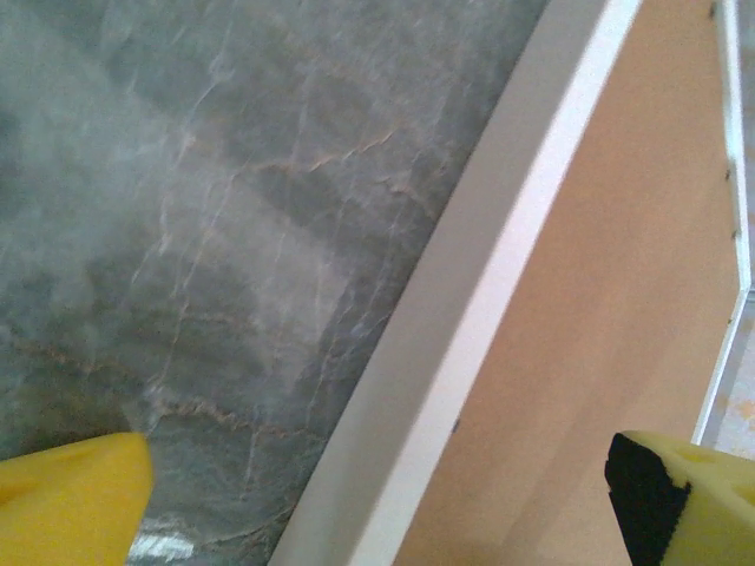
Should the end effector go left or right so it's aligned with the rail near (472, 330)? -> right
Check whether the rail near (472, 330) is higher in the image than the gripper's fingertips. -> yes
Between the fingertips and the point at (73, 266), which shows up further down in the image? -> the fingertips
